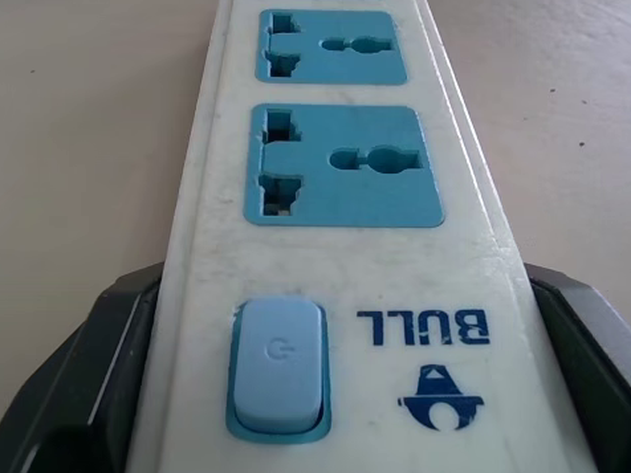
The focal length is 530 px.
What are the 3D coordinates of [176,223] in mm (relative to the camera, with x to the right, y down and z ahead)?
(-24, -2, 88)

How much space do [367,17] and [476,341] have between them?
0.307 feet

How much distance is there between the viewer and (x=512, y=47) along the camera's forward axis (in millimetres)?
187

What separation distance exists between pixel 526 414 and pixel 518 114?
0.378ft

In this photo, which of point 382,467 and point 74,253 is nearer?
point 382,467

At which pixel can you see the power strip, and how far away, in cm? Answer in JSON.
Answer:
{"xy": [340, 252], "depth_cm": 8.3}

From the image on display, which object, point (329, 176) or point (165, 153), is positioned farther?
point (165, 153)

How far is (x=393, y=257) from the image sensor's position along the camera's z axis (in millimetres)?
83

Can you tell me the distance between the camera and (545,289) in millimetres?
82

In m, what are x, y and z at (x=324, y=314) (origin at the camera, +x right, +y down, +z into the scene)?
(0.001, 0.011, 0.075)

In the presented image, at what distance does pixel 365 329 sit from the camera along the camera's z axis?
74 millimetres

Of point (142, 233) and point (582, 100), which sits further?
point (582, 100)

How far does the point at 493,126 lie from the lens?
0.16m

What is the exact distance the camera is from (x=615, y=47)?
0.19 metres

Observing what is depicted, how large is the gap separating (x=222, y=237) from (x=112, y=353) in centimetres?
2.6

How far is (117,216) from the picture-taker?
0.12 metres

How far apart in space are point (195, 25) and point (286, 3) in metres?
0.06

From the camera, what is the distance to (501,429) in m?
0.07
